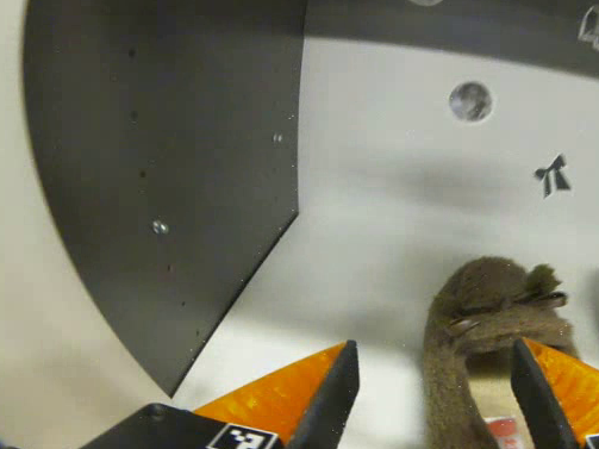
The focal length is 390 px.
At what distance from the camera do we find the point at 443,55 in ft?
0.882

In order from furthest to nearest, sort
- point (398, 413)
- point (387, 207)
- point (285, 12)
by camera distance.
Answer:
point (387, 207) → point (285, 12) → point (398, 413)

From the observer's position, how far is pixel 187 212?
212 millimetres

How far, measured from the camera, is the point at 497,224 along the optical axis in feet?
1.141

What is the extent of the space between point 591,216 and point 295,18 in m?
0.356

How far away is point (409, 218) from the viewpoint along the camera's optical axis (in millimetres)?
379

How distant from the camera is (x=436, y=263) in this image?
329 mm

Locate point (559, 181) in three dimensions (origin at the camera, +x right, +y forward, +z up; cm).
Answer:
(24.1, 29.5, 4.3)

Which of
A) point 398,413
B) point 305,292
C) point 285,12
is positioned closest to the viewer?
point 398,413

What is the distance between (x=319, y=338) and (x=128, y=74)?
0.711 feet

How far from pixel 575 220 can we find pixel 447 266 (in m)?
0.151

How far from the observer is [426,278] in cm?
31.4

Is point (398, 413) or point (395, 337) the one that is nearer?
point (398, 413)

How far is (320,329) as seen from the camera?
269 mm

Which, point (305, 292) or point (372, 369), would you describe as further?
point (305, 292)

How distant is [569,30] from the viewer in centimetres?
20.8

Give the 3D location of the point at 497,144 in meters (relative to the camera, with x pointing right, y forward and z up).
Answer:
(0.174, 0.299, 0.081)

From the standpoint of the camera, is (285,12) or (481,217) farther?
(481,217)

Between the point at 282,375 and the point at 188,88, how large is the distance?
0.153m

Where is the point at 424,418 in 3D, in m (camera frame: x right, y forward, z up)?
(0.061, 0.193, -0.134)

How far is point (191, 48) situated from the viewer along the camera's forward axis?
169 mm

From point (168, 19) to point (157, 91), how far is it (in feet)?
0.119
